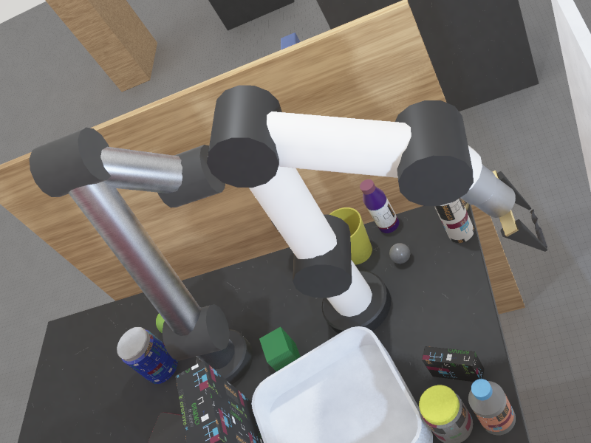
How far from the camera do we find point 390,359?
4.121ft

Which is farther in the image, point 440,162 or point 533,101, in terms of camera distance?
point 533,101

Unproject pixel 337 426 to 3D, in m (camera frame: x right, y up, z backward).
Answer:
(0.077, -0.378, -1.270)

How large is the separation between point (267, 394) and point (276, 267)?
33.3 cm

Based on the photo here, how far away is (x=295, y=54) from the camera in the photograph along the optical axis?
57.72 inches

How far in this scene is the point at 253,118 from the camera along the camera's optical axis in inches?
39.55

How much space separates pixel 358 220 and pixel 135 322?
2.028ft

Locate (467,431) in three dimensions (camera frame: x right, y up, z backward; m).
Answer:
(0.287, -0.349, -1.143)

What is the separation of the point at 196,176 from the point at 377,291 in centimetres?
43.2

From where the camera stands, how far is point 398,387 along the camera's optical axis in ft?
4.148

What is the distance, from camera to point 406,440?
47.12 inches

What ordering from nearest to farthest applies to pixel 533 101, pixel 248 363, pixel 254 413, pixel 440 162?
1. pixel 440 162
2. pixel 254 413
3. pixel 248 363
4. pixel 533 101

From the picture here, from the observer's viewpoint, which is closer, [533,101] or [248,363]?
[248,363]

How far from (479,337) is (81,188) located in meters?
0.751

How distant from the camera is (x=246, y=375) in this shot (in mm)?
1434

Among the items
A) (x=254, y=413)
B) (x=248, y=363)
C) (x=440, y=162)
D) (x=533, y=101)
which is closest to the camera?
(x=440, y=162)

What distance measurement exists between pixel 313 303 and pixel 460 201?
380 mm

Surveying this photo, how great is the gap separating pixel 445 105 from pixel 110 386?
3.354 ft

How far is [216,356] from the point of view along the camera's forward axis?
139.8cm

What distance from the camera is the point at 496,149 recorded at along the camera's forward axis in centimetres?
267.0

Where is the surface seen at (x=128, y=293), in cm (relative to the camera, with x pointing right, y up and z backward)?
(-51.3, -22.2, -211.8)

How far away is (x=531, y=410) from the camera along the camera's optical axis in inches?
79.30
